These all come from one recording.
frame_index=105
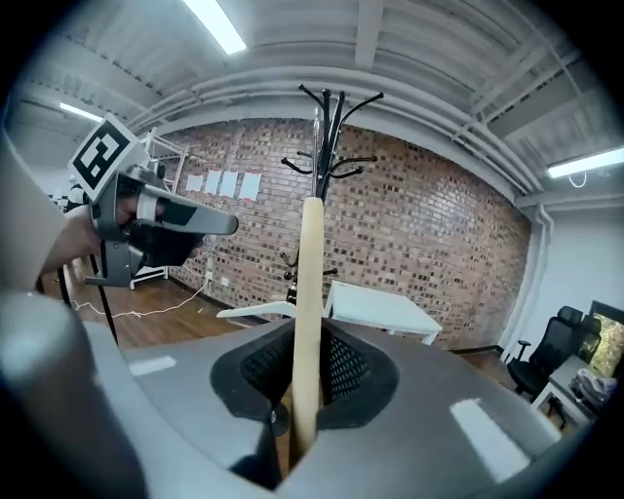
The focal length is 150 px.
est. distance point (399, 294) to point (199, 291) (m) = 2.5
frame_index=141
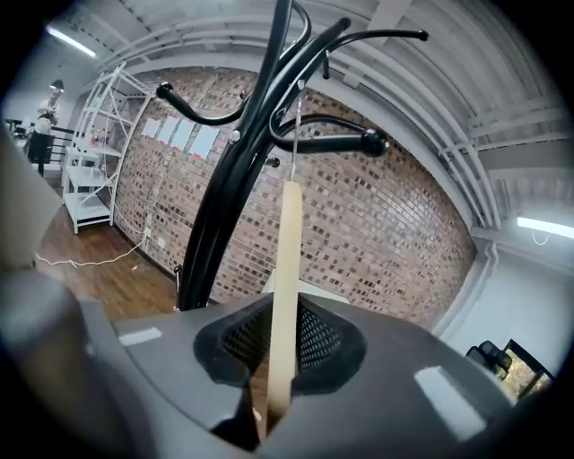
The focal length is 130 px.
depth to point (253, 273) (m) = 1.2
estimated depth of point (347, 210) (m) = 1.1
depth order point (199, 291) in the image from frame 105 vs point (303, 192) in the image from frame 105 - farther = point (199, 291) in the image from frame 105
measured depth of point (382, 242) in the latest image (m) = 1.2
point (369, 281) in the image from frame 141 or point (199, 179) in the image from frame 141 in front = point (199, 179) in the image from frame 141
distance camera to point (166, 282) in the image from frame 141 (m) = 1.1
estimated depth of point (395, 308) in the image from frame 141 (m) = 1.3
